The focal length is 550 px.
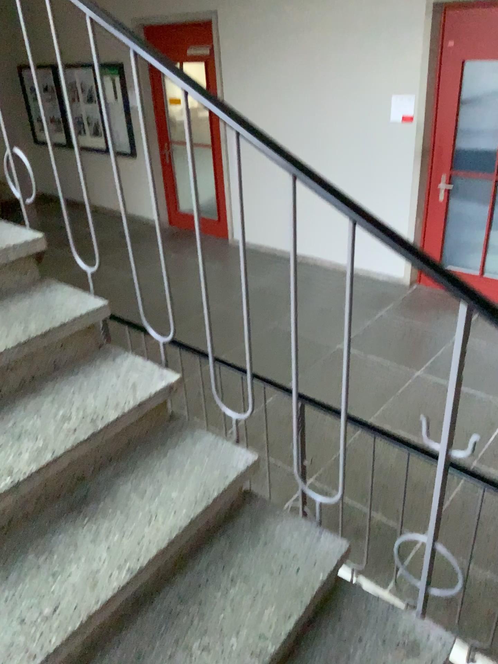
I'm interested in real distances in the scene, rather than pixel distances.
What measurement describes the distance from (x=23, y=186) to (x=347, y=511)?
2.18 meters

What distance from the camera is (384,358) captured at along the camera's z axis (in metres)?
4.36

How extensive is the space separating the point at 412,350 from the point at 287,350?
3.35m

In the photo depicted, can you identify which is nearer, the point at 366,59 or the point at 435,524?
the point at 435,524

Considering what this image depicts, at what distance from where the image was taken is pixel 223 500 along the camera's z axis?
1.49 meters

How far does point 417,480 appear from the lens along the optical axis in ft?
10.3

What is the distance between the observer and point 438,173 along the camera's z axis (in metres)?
4.76

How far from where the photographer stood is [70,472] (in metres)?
1.43

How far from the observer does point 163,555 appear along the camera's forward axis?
1317 millimetres

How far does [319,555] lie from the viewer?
1435 mm

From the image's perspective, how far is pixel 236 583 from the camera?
1373 mm

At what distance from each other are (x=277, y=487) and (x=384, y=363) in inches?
68.5

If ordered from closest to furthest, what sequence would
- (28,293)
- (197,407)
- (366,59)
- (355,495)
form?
(28,293), (355,495), (197,407), (366,59)

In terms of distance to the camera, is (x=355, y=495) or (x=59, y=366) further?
(x=355, y=495)

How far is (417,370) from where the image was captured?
13.6 ft

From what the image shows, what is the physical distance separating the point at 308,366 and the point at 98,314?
8.81ft

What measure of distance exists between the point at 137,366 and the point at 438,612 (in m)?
1.78

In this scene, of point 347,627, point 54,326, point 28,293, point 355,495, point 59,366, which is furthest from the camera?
point 355,495

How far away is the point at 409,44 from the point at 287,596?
4.52m

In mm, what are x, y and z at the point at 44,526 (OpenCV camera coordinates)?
(-503, 498, 1365)

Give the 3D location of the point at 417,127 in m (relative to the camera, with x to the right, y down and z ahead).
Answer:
(1.44, -1.68, 4.70)

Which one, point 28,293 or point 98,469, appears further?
point 28,293

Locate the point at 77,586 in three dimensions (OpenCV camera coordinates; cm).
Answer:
(-37, 57, 121)
